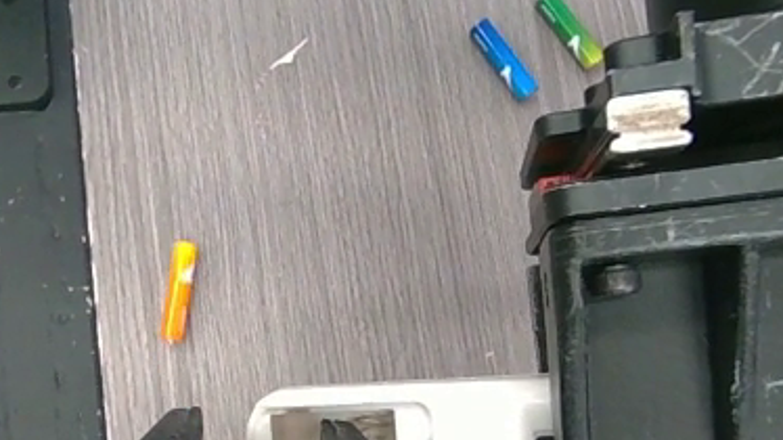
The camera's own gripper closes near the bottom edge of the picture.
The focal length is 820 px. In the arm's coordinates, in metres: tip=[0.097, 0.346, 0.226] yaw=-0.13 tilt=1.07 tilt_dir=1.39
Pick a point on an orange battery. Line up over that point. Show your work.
Orange battery: at (183, 252)
Where the gripper would land: (258, 429)
Offset right in the image ≈ -0.020 m
Offset up in the image ≈ 0.091 m
Image right, in the arm's axes = (cos(yaw), sin(yaw)) = (cos(-0.13), sin(-0.13)) = (0.992, -0.130)
Image up, in the arm's axes = (-sin(yaw), cos(yaw)) = (0.130, 0.992)
Move = offset right × image right + offset up × image up = -0.020 × (0.992, -0.130) + 0.091 × (0.130, 0.992) = (-0.008, 0.093) m
Target = tip + move = (0.097, 0.346) + (-0.008, 0.093) = (0.089, 0.439) m
Length of the move = √((-0.008)² + 0.093²) = 0.093 m
Lined up to begin with (within 0.02 m)? 0.093 ≥ 0.02, so no
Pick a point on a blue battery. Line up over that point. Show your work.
Blue battery: at (490, 42)
Where the gripper would land: (258, 429)
Offset right in the image ≈ 0.122 m
Offset up in the image ≈ 0.198 m
Image right, in the arm's axes = (cos(yaw), sin(yaw)) = (cos(-0.13), sin(-0.13)) = (0.992, -0.130)
Image up, in the arm's axes = (-sin(yaw), cos(yaw)) = (0.130, 0.992)
Move = offset right × image right + offset up × image up = 0.122 × (0.992, -0.130) + 0.198 × (0.130, 0.992) = (0.147, 0.181) m
Target = tip + move = (0.097, 0.346) + (0.147, 0.181) = (0.244, 0.527) m
Length of the move = √(0.147² + 0.181²) = 0.233 m
Lined up to begin with (within 0.02 m)? 0.233 ≥ 0.02, so no
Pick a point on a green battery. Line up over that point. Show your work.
Green battery: at (560, 17)
Where the gripper would land: (258, 429)
Offset right in the image ≈ 0.158 m
Offset up in the image ≈ 0.212 m
Image right, in the arm's axes = (cos(yaw), sin(yaw)) = (cos(-0.13), sin(-0.13)) = (0.992, -0.130)
Image up, in the arm's axes = (-sin(yaw), cos(yaw)) = (0.130, 0.992)
Move = offset right × image right + offset up × image up = 0.158 × (0.992, -0.130) + 0.212 × (0.130, 0.992) = (0.184, 0.190) m
Target = tip + move = (0.097, 0.346) + (0.184, 0.190) = (0.281, 0.536) m
Length of the move = √(0.184² + 0.190²) = 0.264 m
Lined up to begin with (within 0.02 m)? 0.264 ≥ 0.02, so no
